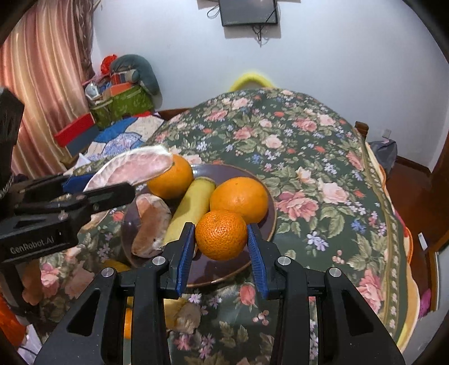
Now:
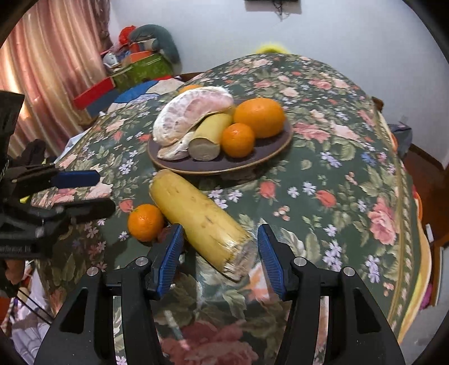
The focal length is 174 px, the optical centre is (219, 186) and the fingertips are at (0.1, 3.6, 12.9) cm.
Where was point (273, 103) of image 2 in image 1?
[255, 187]
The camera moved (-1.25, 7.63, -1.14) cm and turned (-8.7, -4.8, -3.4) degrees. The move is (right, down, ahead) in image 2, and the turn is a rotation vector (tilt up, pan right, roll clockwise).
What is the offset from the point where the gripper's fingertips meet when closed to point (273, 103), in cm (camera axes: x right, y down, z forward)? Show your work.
Match in image 1: (255, 187)
Lens distortion: too large to triangulate
Depth by eye ≈ 17.8 cm
Right of the camera ≈ 6.3 cm
Down from the camera ≈ -9.6 cm
From the fingertips = (right, down, depth) − fingertips = (6.3, -9.6, 17.8) − (0.1, 3.6, 12.9) = (6.2, -13.2, 4.9) cm
If I closed now, would that point be between the fingertips? no
